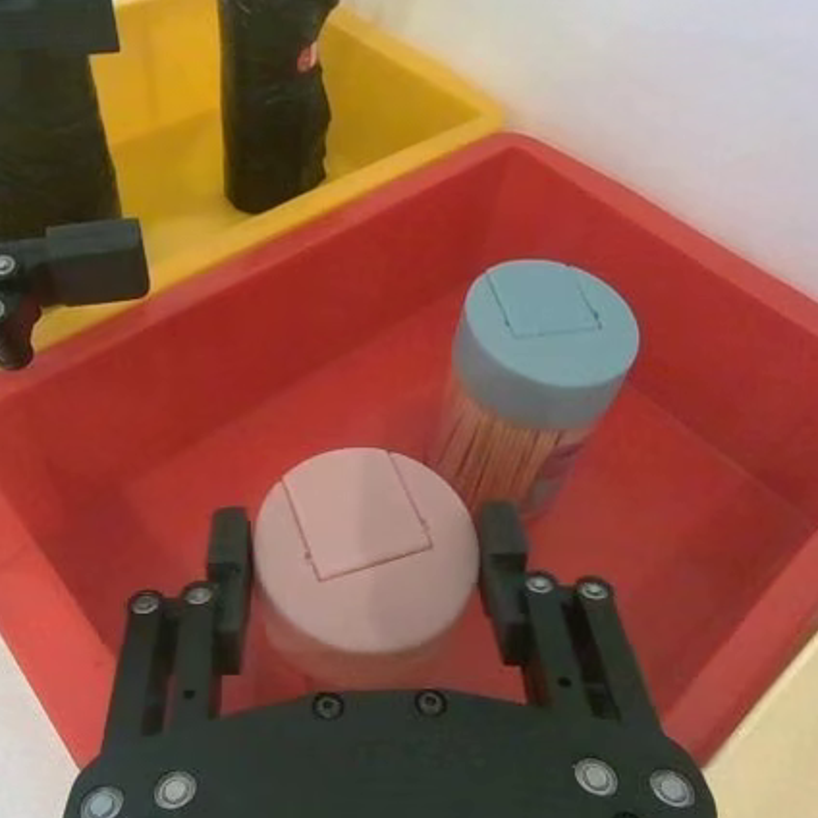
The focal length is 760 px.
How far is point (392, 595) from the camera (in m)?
0.141
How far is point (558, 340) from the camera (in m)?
0.202
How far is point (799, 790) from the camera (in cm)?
20.8
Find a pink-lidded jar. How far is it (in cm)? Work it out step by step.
Location: (357, 608)
Edges: (255, 554), (477, 554)
Apparent span = 477 - 255 = 222 px
Physical span ≈ 4.3 cm
Depth = focal length × physical span / apparent span = 760 × 4.3 / 222 = 14.7 cm
